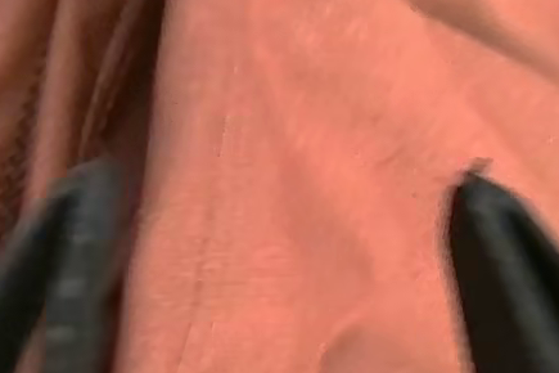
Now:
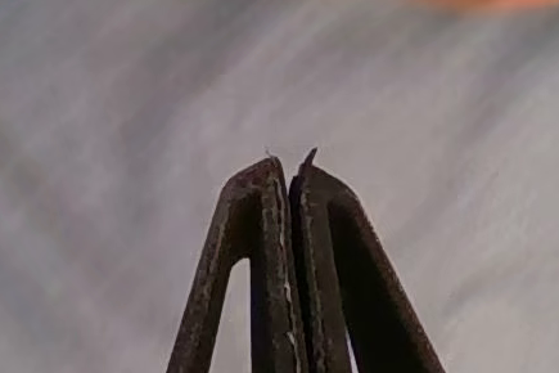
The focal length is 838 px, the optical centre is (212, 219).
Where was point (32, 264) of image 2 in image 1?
out of view
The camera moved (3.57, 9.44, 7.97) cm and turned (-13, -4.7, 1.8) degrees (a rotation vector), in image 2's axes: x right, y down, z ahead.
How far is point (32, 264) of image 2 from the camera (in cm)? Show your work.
Same point in image 1: out of view, so can't triangulate
Depth ≈ 18.8 cm
